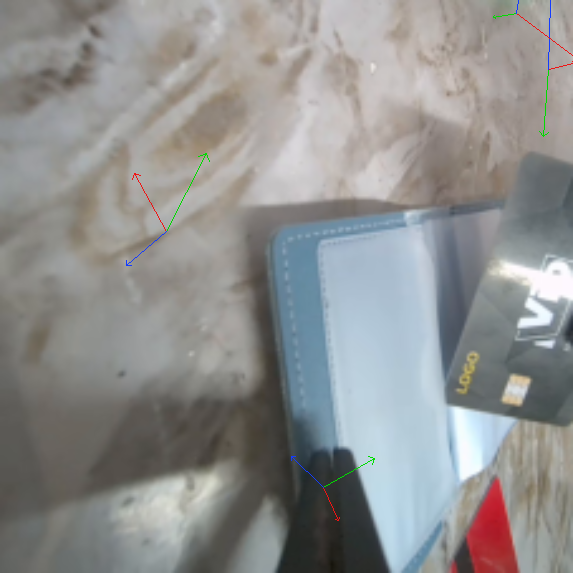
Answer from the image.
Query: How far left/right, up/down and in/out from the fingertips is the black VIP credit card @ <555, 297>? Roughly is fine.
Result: Roughly 77 mm right, 12 mm up and 53 mm forward.
